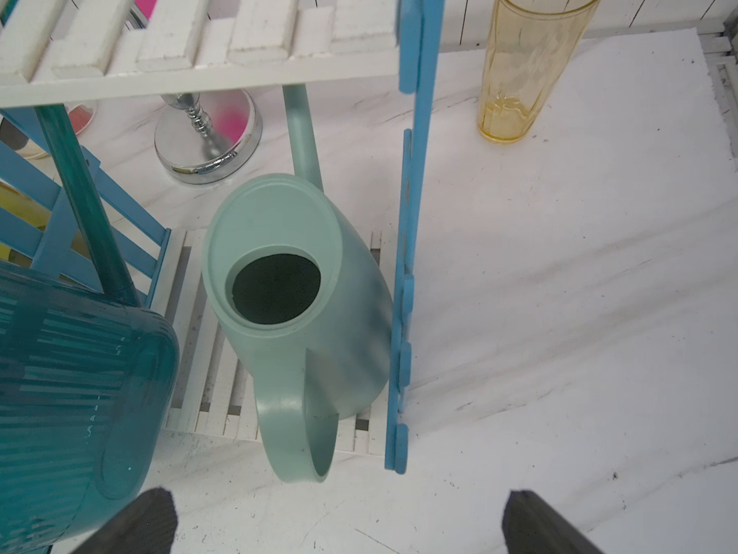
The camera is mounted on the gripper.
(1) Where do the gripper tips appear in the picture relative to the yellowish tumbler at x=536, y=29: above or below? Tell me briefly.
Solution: In the picture, the gripper tips are below the yellowish tumbler at x=536, y=29.
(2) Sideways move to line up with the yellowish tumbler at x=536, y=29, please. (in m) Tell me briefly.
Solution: For the yellowish tumbler: 0.158 m to the right.
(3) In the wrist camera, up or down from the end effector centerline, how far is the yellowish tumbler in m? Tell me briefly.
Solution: Go 0.153 m up.
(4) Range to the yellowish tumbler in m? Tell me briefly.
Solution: About 0.286 m from the camera.
